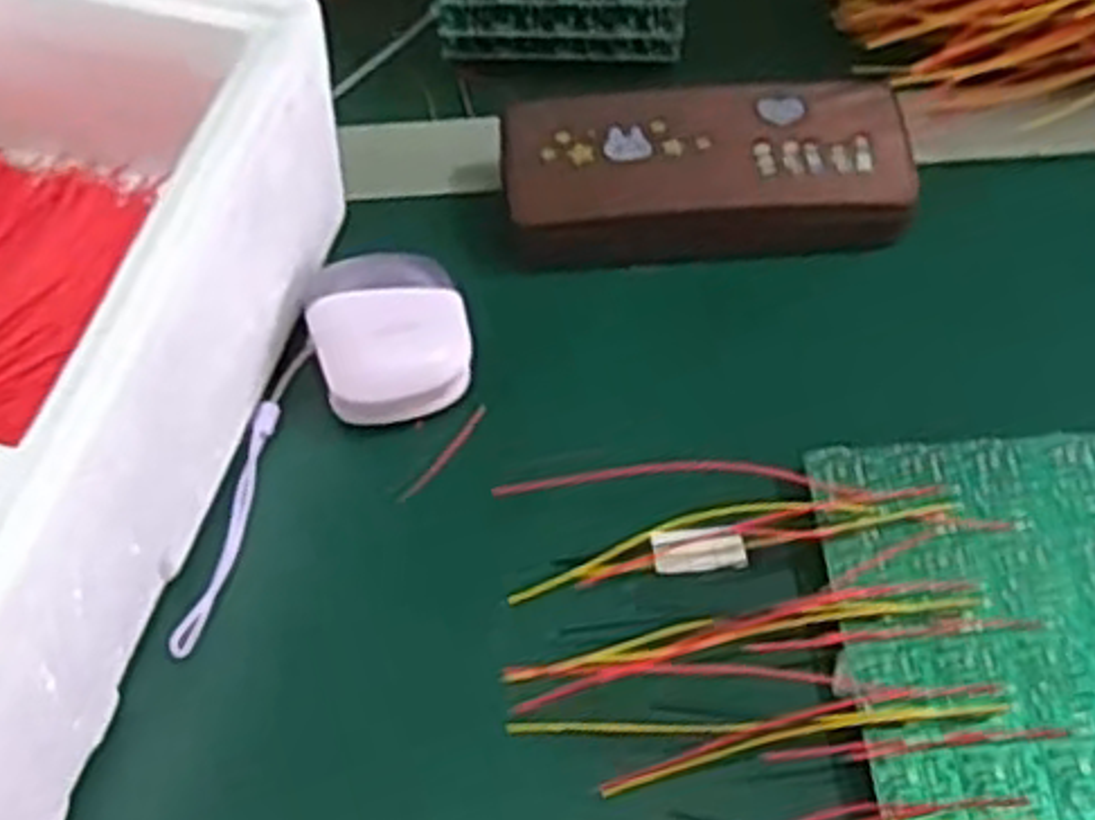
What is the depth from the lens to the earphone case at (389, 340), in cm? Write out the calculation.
Edge pixels: (389, 253), (389, 426)
Actual size across the view: about 6.2 cm
Apparent size = 426 - 253 = 173 px
Focal length: about 1300 px
Distance = focal length * actual size / apparent size = 1300 * 6.2 / 173 = 46.6 cm
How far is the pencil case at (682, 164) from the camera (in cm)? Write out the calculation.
Edge pixels: (502, 185), (915, 158)
Actual size across the view: about 15.8 cm
Apparent size = sqrt((915 - 502)^2 + (185 - 158)^2) = 414 px
Distance = focal length * actual size / apparent size = 1300 * 15.8 / 414 = 49.6 cm
